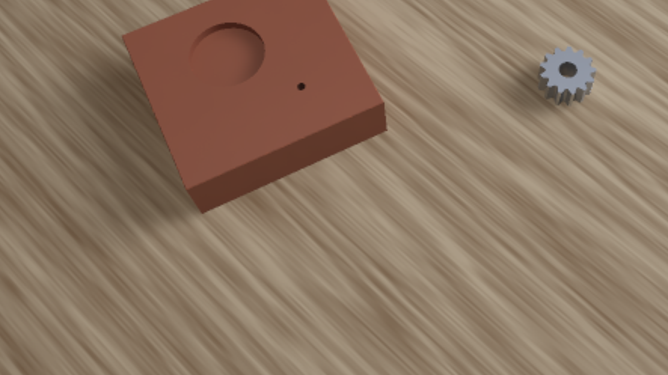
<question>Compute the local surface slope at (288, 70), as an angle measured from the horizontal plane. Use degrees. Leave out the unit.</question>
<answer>0</answer>
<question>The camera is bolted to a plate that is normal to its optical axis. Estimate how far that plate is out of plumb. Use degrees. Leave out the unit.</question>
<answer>65</answer>
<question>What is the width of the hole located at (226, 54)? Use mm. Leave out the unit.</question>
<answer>44</answer>
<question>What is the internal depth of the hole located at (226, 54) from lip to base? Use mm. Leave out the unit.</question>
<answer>6</answer>
